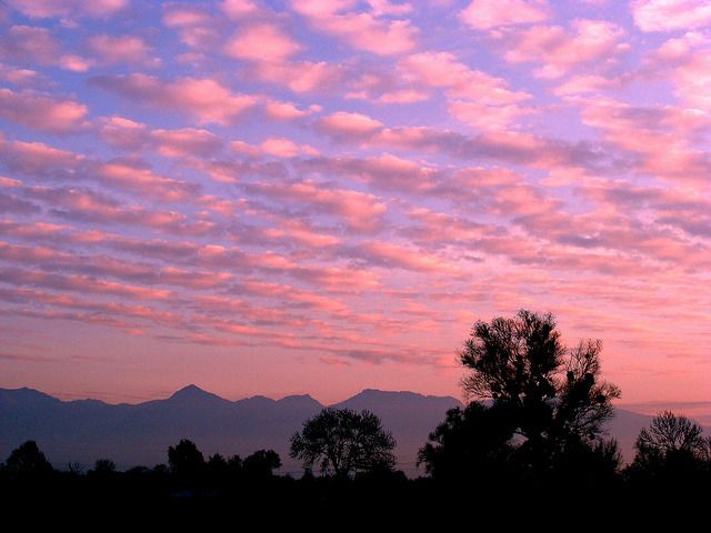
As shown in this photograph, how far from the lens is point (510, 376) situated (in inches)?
2240

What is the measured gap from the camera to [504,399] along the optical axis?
5644cm

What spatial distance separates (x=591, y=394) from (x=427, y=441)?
17225 mm

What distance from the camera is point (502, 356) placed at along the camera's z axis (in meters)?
57.2

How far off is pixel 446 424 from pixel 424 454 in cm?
290

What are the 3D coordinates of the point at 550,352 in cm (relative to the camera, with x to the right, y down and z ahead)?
(1229, 543, 5666)

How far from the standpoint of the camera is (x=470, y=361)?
191ft

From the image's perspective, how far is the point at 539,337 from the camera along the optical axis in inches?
2242

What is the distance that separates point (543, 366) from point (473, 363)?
456 cm

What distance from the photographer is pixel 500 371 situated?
57062 millimetres

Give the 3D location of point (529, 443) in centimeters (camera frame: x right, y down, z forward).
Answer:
(1080, 1100, 5581)

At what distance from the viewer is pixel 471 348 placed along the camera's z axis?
58.4 metres

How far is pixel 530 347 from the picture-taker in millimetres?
56906

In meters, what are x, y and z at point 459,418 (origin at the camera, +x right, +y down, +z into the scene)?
(7.72, 11.27, 66.81)

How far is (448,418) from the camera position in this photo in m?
68.4
